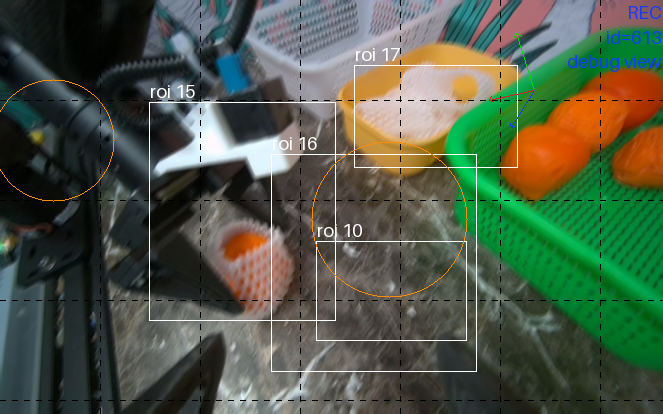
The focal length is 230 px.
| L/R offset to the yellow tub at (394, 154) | Right by 7.9 centimetres |
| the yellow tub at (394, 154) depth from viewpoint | 28.5 centimetres |
